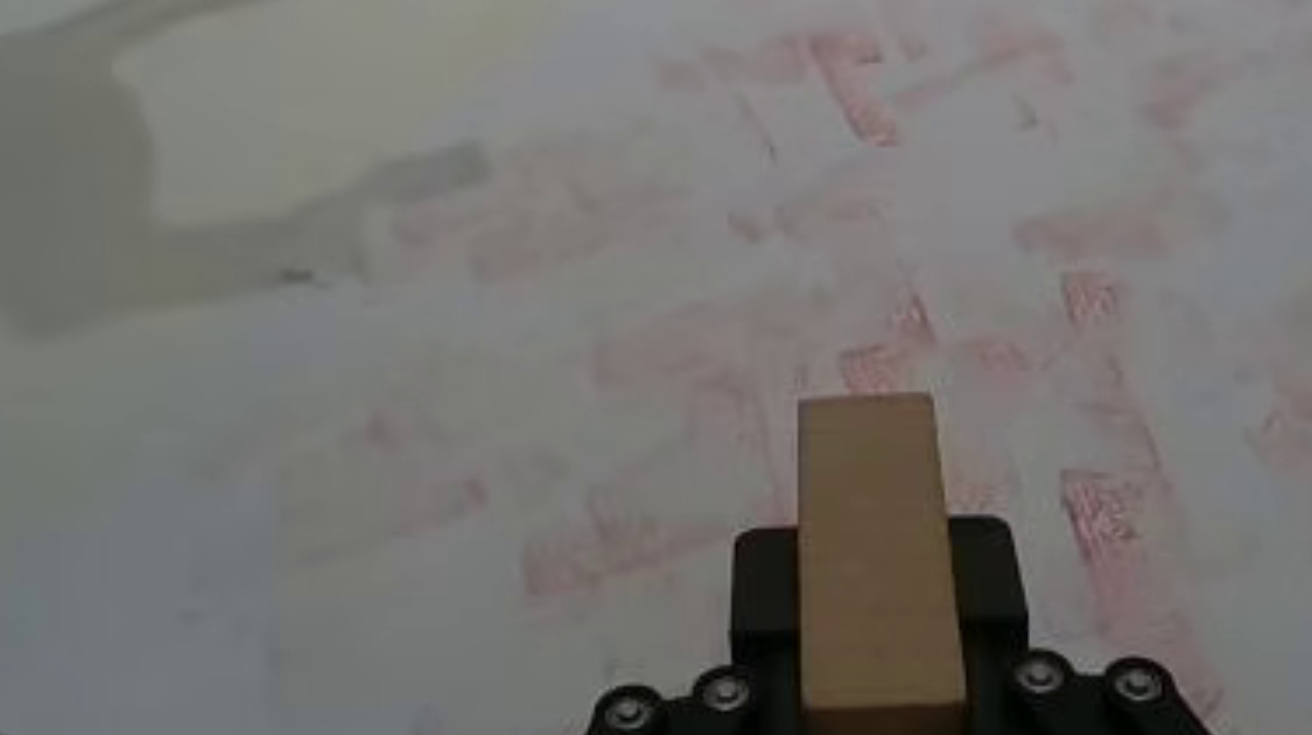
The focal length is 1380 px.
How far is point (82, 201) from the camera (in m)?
0.25
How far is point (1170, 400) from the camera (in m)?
0.22
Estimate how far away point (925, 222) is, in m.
0.25
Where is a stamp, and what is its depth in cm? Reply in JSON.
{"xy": [872, 565], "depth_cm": 15.2}
